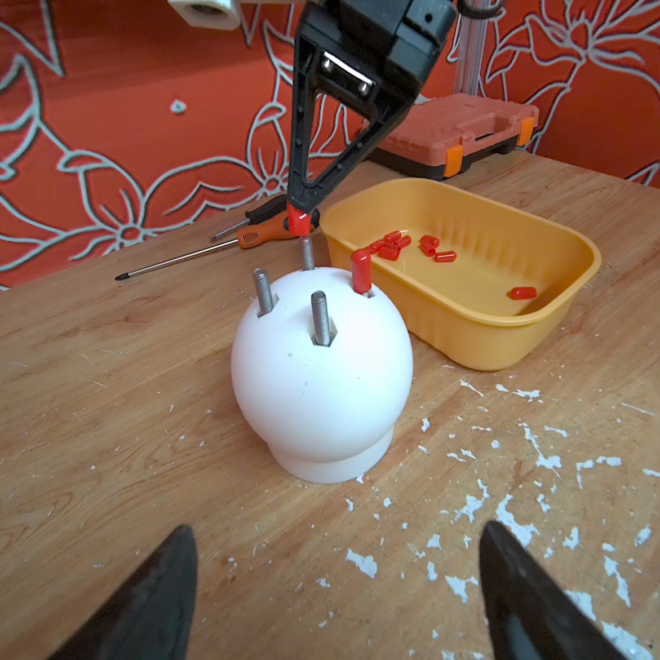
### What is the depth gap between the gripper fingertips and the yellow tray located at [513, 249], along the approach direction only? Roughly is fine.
33 cm

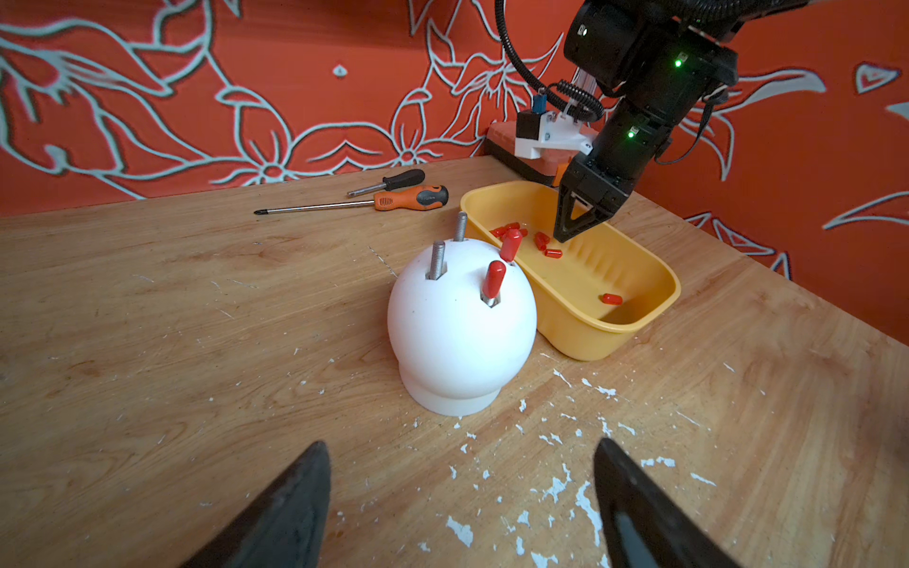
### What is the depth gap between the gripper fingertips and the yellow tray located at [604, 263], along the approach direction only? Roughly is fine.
31 cm

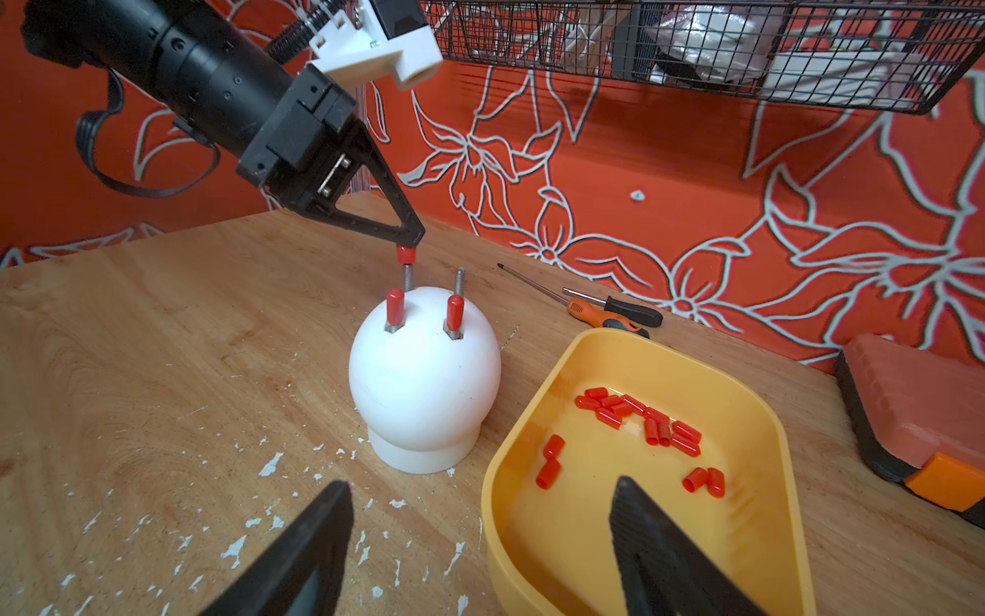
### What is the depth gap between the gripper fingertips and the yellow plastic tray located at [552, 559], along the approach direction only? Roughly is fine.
7 cm

